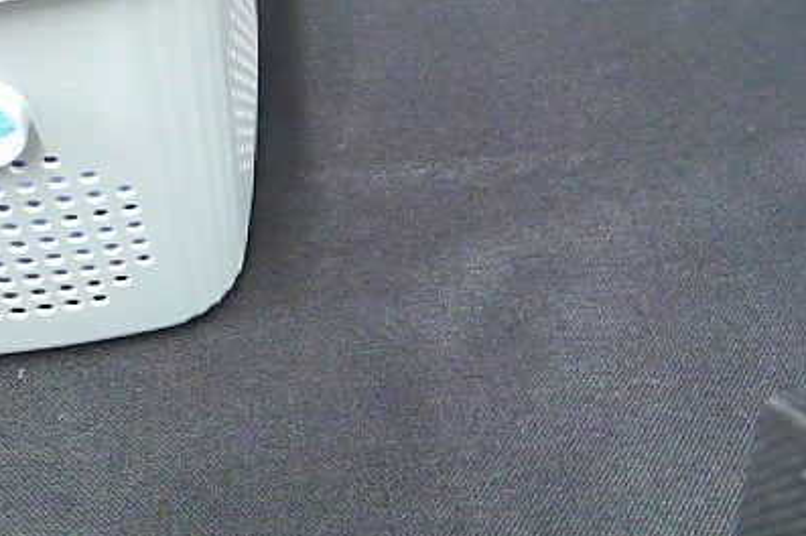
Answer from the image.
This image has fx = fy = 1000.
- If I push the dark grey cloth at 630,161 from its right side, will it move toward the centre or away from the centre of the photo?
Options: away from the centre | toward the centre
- toward the centre
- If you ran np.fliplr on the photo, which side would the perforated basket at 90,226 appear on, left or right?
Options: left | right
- right
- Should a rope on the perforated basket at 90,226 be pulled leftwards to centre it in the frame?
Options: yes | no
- no
